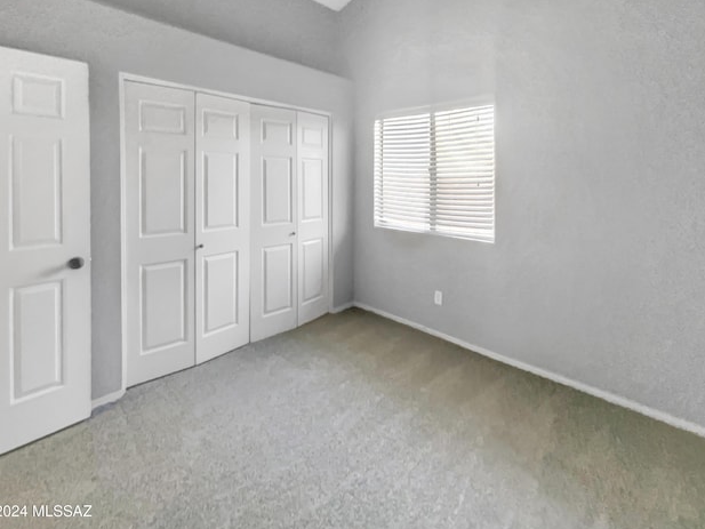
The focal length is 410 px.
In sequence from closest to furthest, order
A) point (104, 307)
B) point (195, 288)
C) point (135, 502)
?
point (135, 502) → point (104, 307) → point (195, 288)

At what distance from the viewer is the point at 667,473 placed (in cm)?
203

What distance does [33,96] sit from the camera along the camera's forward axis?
208 centimetres

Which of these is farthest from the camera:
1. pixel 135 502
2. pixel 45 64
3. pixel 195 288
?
pixel 195 288

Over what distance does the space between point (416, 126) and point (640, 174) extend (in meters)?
1.85

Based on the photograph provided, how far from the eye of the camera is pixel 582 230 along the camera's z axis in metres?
2.78

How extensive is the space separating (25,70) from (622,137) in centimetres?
334

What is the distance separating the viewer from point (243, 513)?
68.6 inches

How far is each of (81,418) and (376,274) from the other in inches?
110

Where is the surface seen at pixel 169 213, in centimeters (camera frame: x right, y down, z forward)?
(-129, -36, 289)

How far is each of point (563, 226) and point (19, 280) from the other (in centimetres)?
328

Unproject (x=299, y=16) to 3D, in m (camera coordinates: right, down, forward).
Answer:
(-0.52, -2.43, 4.04)

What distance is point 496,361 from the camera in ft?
10.8

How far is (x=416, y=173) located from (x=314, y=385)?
2125 millimetres

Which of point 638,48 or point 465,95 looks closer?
point 638,48

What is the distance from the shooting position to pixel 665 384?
2.50 metres

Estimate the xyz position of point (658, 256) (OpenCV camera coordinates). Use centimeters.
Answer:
(182, -5, 248)

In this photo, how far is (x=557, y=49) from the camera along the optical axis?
9.18 feet

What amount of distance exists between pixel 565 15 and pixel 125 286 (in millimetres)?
3411

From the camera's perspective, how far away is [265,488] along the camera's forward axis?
1.89 meters

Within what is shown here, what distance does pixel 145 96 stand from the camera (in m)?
2.68

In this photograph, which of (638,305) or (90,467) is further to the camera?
(638,305)

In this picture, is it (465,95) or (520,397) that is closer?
(520,397)
